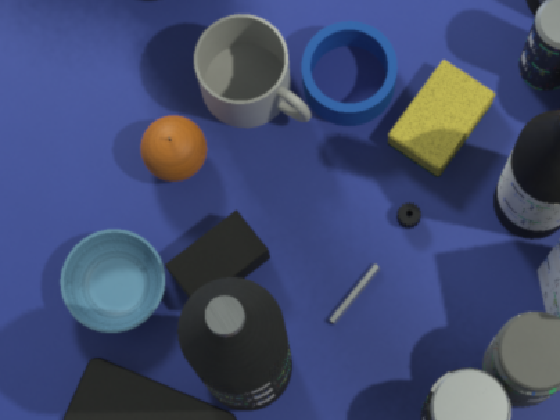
how far is the bottle at pixel 550,169 from the point at 57,117 in real life
Answer in metres.
Approximately 0.52 meters.

What depth would a depth sensor at the camera report for the bottle at pixel 550,169? Answer in metres.
Close to 1.25 meters.

Range to the point at 15,241? Answer in metres.
1.47 meters, roughly.

What's the distance from my viewpoint to the point at 96,384? Answer in metres.
1.43 meters, roughly.

Estimate the camera's range to the point at 480,232. Answer in metres.
Around 1.46 meters.

